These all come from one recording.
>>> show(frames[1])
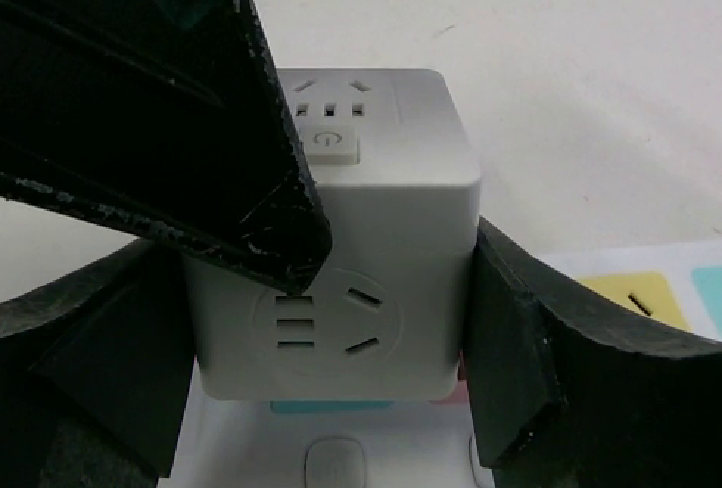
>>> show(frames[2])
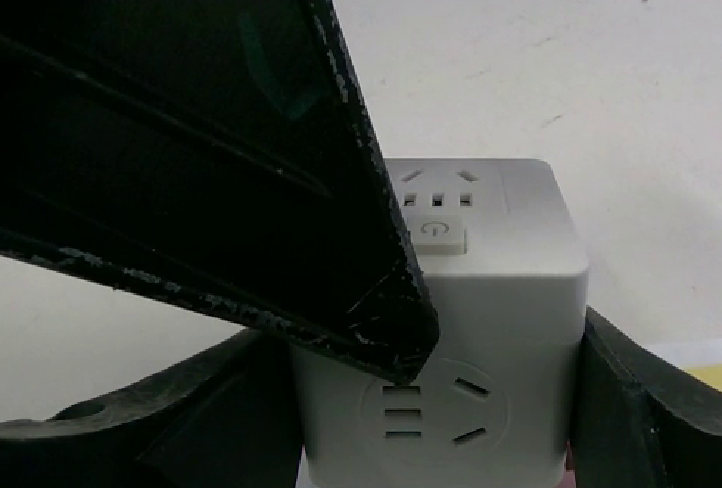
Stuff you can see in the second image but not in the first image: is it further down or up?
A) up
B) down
A) up

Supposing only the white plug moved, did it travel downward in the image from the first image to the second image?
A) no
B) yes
B) yes

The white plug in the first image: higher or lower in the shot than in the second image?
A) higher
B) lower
A) higher

